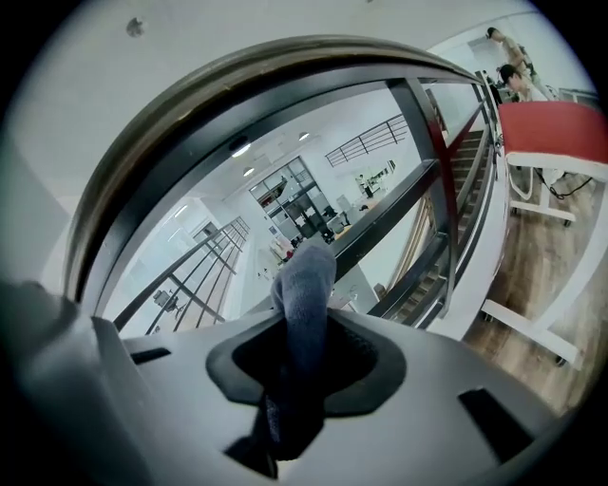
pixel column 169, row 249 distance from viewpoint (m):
3.92
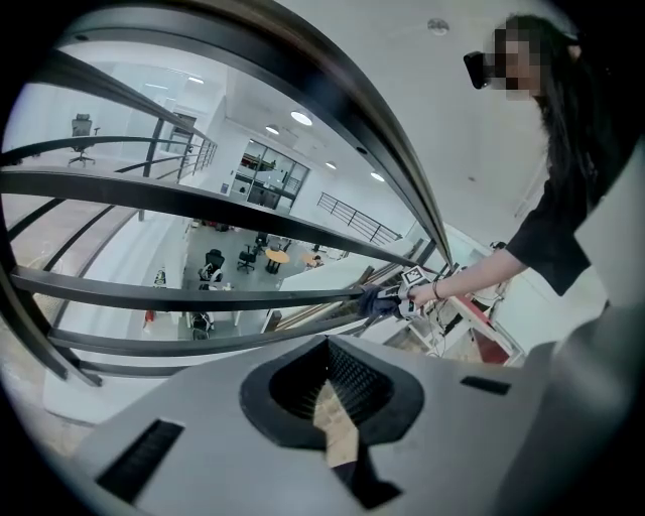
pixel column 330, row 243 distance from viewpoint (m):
0.32
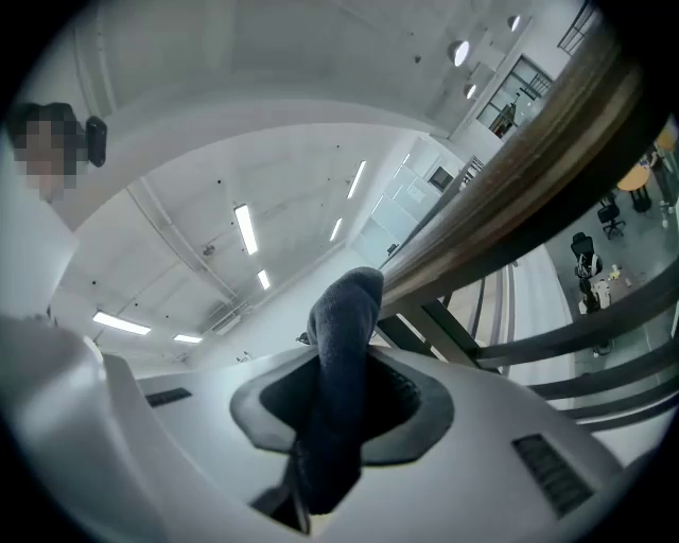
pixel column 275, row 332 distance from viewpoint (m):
5.45
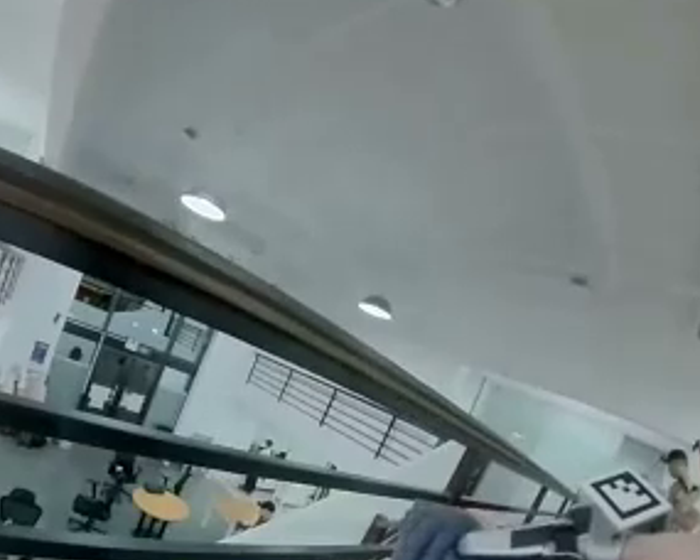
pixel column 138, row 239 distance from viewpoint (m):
0.36
